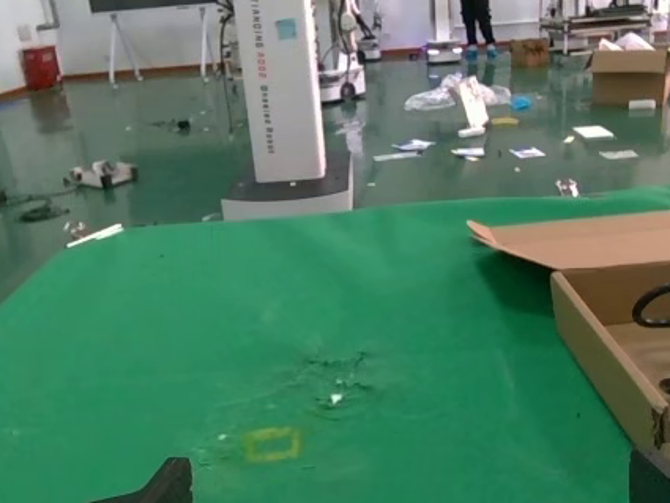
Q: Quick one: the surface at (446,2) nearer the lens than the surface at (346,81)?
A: Nope
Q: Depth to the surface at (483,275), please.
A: 65.6 cm
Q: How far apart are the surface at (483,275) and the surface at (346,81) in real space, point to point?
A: 438.7 cm
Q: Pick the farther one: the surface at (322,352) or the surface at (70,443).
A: The surface at (322,352)
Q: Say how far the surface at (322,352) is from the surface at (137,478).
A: 18.2 cm
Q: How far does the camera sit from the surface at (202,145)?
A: 436.8 cm
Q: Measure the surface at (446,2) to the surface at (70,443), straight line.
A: 618.5 cm
